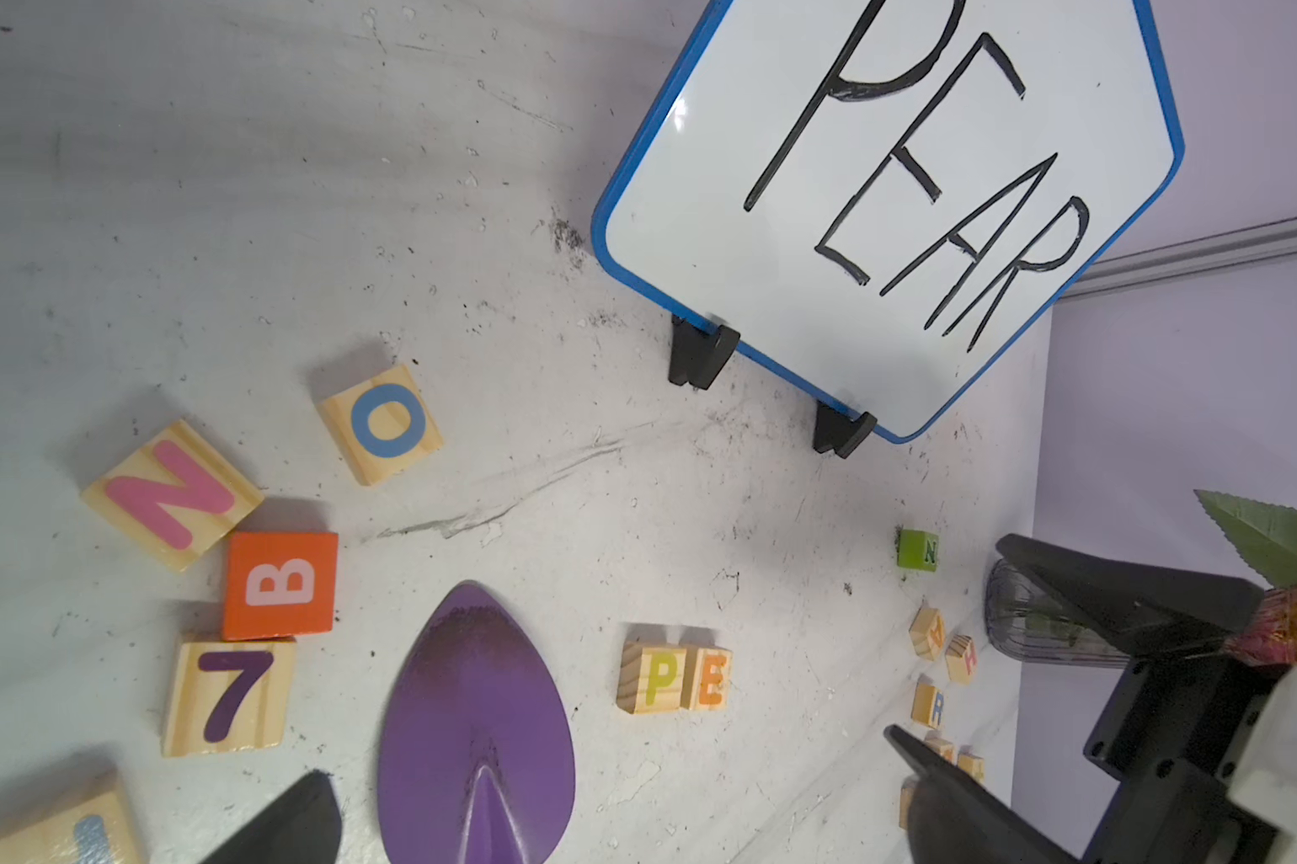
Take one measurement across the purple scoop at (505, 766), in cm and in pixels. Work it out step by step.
Physical span ≈ 7.8 cm
Endpoints: (387, 707), (573, 800)
Apparent span = √((573 - 387)² + (800 - 707)²) = 208 px
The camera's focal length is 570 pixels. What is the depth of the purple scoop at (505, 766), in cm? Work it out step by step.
Distance = focal length · physical span / apparent span = 570 · 7.8 / 208 = 21.4 cm
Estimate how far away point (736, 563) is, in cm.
33.3
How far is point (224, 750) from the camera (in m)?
0.165
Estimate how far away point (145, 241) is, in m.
0.163
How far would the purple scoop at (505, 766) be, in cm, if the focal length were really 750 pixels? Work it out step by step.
Distance = focal length · physical span / apparent span = 750 · 7.8 / 208 = 28.1 cm
